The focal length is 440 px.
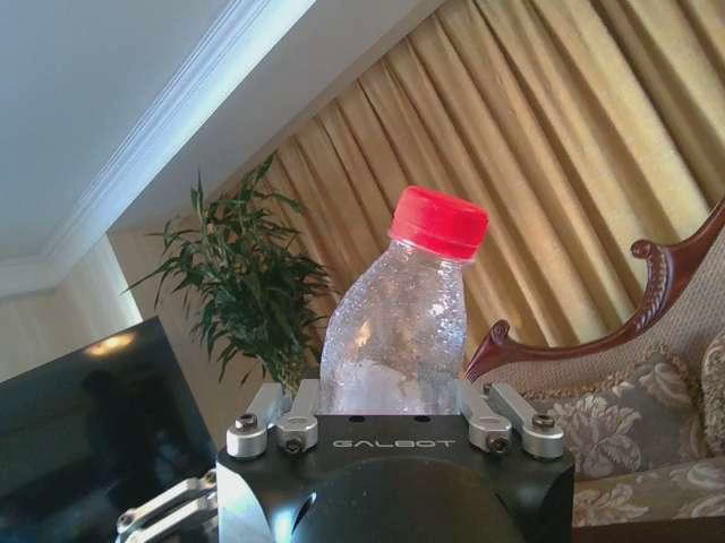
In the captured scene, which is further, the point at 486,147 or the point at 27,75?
the point at 486,147

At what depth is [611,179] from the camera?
191.1cm

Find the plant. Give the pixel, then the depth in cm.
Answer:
(244, 284), 214.3 cm

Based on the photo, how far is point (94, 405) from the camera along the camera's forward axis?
6.995 feet

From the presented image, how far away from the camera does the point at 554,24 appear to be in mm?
1934

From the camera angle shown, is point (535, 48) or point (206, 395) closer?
point (535, 48)

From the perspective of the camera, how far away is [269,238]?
7.728 feet

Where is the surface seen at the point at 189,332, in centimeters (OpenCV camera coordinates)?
(-106.5, 36.9, 281.3)

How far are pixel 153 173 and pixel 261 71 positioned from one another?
0.825 m

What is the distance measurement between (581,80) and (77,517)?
293.6 centimetres

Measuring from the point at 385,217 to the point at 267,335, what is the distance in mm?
923

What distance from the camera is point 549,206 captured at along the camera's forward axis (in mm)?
2068

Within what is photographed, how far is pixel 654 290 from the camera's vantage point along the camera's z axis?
57.54 inches

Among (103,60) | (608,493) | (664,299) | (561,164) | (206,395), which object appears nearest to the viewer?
(608,493)

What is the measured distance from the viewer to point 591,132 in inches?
75.74

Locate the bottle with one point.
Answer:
(397, 328)

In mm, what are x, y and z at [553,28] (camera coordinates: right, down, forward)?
(865, -1085, 1942)

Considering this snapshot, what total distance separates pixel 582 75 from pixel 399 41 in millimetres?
935

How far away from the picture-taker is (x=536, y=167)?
81.52 inches
